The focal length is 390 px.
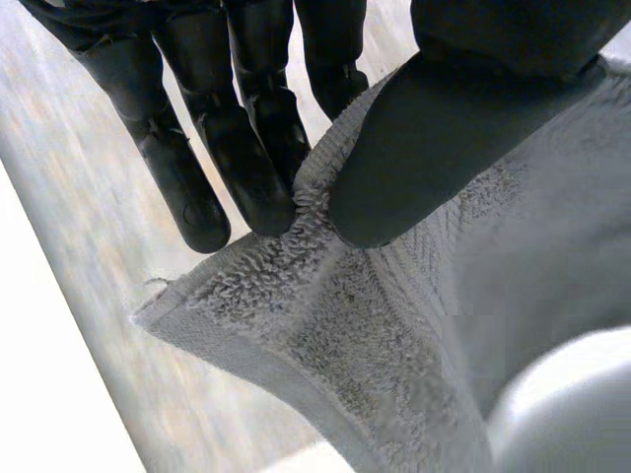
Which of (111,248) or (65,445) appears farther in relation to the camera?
(111,248)

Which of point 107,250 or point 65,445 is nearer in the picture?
point 65,445

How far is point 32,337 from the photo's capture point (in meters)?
0.472

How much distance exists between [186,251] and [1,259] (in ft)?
0.731

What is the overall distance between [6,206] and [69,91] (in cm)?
18.6

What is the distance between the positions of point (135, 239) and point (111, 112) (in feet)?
0.622

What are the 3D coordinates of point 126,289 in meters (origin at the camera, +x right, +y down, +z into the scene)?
(-0.277, 0.072, 0.561)

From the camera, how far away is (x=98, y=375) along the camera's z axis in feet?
1.756

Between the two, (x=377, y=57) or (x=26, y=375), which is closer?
(x=26, y=375)

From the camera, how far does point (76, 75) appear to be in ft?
1.831

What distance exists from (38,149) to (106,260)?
0.188 meters

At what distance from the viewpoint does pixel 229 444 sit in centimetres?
56.9

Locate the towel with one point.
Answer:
[394, 345]

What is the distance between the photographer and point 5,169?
0.546m

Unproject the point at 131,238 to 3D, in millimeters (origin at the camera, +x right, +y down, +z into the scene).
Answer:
(-270, -1, 563)

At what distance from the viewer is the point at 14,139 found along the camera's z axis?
1.809 feet

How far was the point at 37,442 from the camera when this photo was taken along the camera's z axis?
17.83 inches

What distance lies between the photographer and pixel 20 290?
0.484 metres
